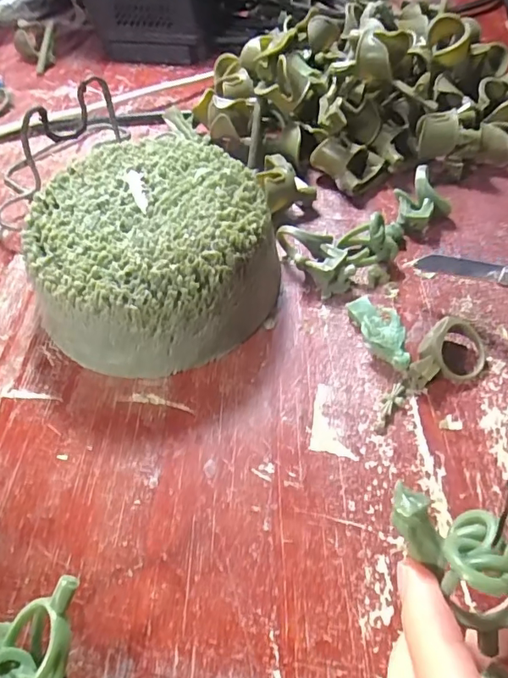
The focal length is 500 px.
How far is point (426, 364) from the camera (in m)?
0.20
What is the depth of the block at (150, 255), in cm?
21.9
